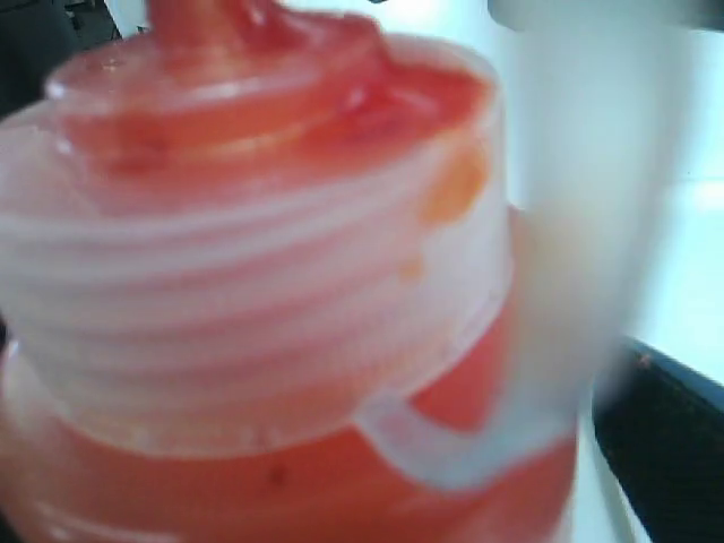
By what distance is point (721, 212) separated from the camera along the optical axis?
306 mm

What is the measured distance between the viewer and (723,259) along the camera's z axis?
0.916 feet

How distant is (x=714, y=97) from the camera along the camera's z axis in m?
0.398

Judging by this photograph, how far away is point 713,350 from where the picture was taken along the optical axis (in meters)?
0.239
